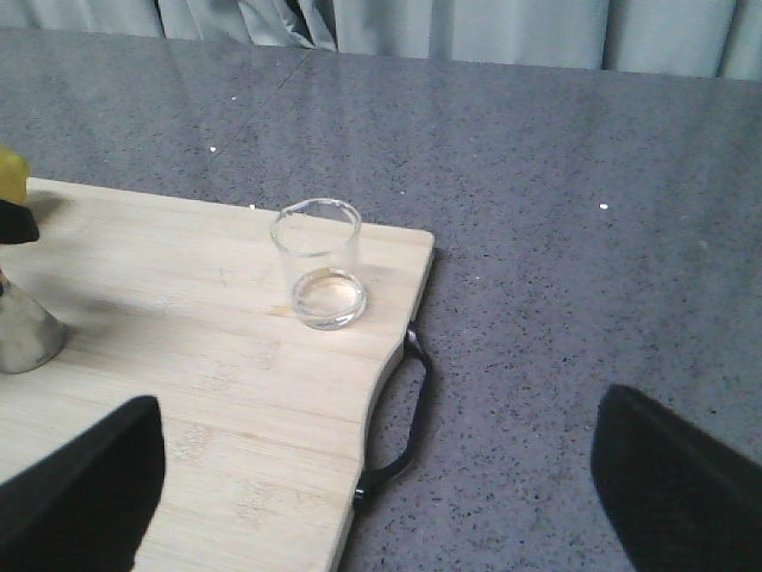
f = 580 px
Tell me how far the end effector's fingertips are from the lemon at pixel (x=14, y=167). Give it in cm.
That's about 39.4 centimeters.
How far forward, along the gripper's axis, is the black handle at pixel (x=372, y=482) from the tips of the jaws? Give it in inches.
I'd say 4.7 inches.
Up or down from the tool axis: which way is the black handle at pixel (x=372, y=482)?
Move down.
